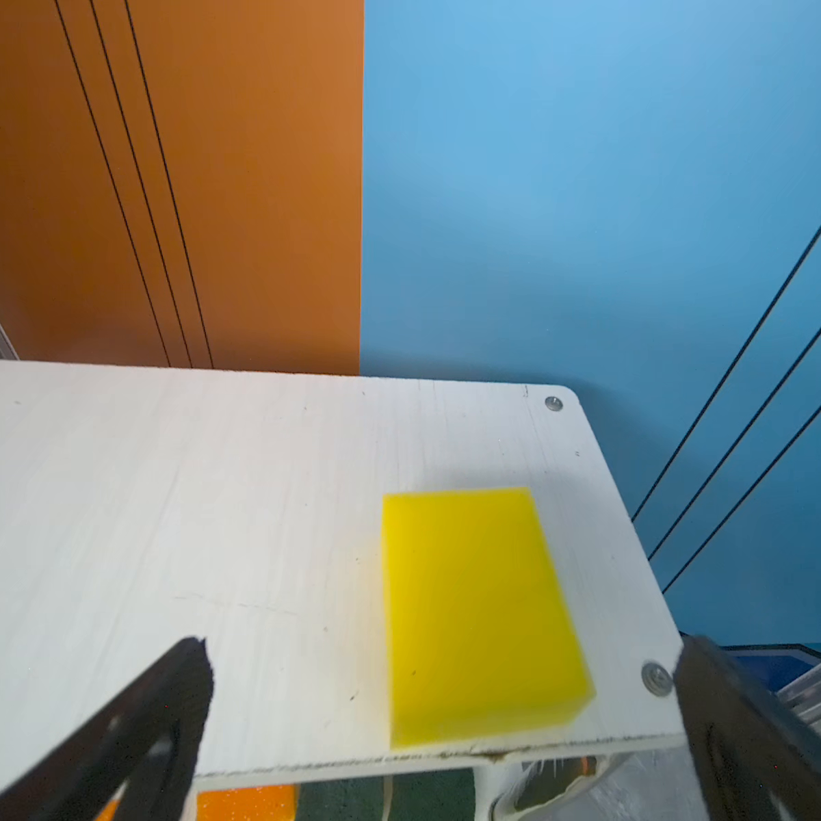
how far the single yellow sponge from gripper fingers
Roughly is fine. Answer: approximately 8 cm
